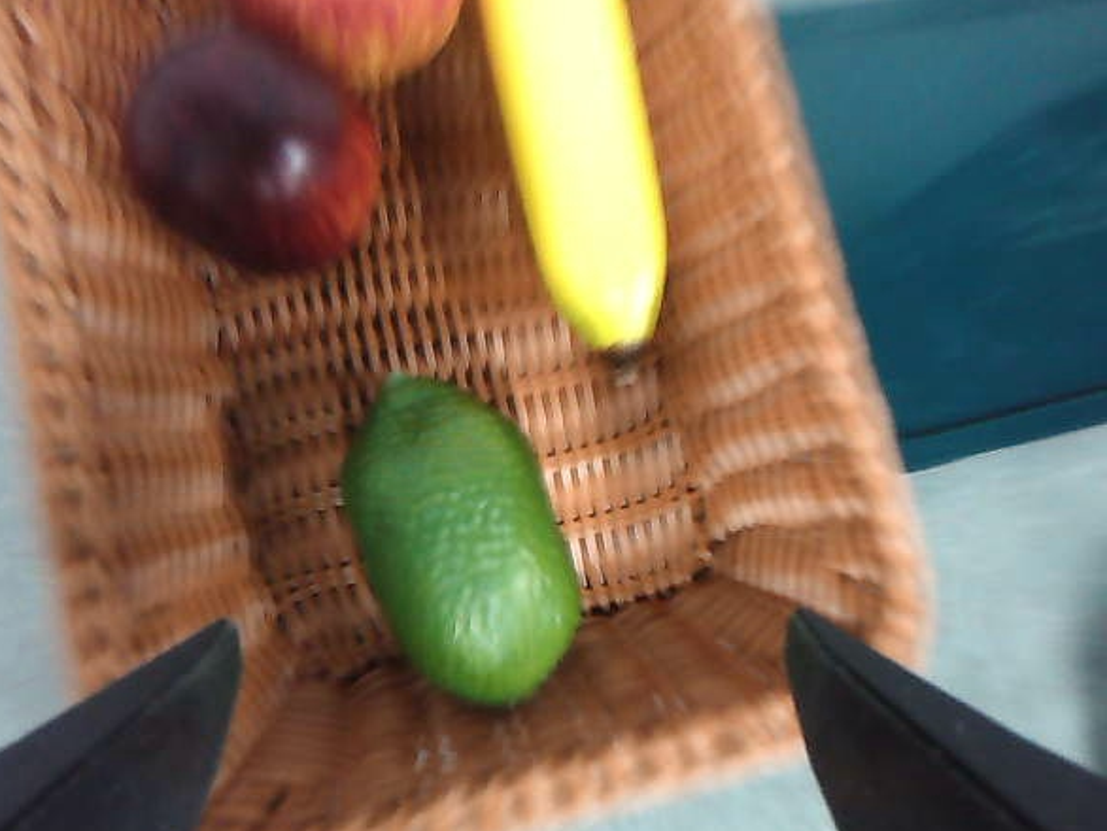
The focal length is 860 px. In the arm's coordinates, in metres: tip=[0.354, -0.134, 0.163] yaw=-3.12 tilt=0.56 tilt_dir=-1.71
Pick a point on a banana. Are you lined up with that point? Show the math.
Banana: at (575, 157)
Where the gripper would land: (490, 626)
Offset right in the image: about 0.025 m
Offset up in the image: about 0.125 m
Image right, in the arm's axes = (cos(yaw), sin(yaw)) = (cos(-3.12), sin(-3.12)) = (-1.000, -0.022)
Image up, in the arm's axes = (-sin(yaw), cos(yaw)) = (0.022, -1.000)
Move = offset right * image right + offset up * image up = 0.025 * (-1.000, -0.022) + 0.125 * (0.022, -1.000) = (-0.022, -0.126) m
New position = tip + move = (0.354, -0.134) + (-0.022, -0.126) = (0.332, -0.260) m
Length of the move = sqrt((-0.022)^2 + (-0.126)^2) = 0.128 m
Lined up (within 0.02 m)? 0.128 >= 0.02, so no
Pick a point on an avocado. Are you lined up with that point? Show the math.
Avocado: at (459, 537)
Where the gripper would land: (490, 626)
Offset right in the image: about -0.008 m
Offset up in the image: about 0.020 m
Image right, in the arm's axes = (cos(yaw), sin(yaw)) = (cos(-3.12), sin(-3.12)) = (-1.000, -0.022)
Image up, in the arm's axes = (-sin(yaw), cos(yaw)) = (0.022, -1.000)
Move = offset right * image right + offset up * image up = -0.008 * (-1.000, -0.022) + 0.020 * (0.022, -1.000) = (0.008, -0.020) m
New position = tip + move = (0.354, -0.134) + (0.008, -0.020) = (0.362, -0.154) m
Length of the move = sqrt(0.008^2 + (-0.020)^2) = 0.022 m
Lined up (within 0.02 m)? 0.022 >= 0.02, so no
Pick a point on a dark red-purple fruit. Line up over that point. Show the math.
Dark red-purple fruit: at (252, 146)
Where the gripper would land: (490, 626)
Offset right in the image: about -0.057 m
Offset up in the image: about 0.112 m
Image right, in the arm's axes = (cos(yaw), sin(yaw)) = (cos(-3.12), sin(-3.12)) = (-1.000, -0.022)
Image up, in the arm's axes = (-sin(yaw), cos(yaw)) = (0.022, -1.000)
Move = offset right * image right + offset up * image up = -0.057 * (-1.000, -0.022) + 0.112 * (0.022, -1.000) = (0.059, -0.111) m
New position = tip + move = (0.354, -0.134) + (0.059, -0.111) = (0.413, -0.245) m
Length of the move = sqrt(0.059^2 + (-0.111)^2) = 0.126 m
Lined up to begin with (within 0.02 m)? 0.126 >= 0.02, so no
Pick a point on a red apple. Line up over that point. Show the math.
Red apple: at (352, 16)
Where the gripper would land: (490, 626)
Offset right in the image: about -0.035 m
Offset up in the image: about 0.150 m
Image right, in the arm's axes = (cos(yaw), sin(yaw)) = (cos(-3.12), sin(-3.12)) = (-1.000, -0.022)
Image up, in the arm's axes = (-sin(yaw), cos(yaw)) = (0.022, -1.000)
Move = offset right * image right + offset up * image up = -0.035 * (-1.000, -0.022) + 0.150 * (0.022, -1.000) = (0.038, -0.149) m
New position = tip + move = (0.354, -0.134) + (0.038, -0.149) = (0.392, -0.283) m
Length of the move = sqrt(0.038^2 + (-0.149)^2) = 0.154 m
Lined up to begin with (within 0.02 m)? 0.154 >= 0.02, so no
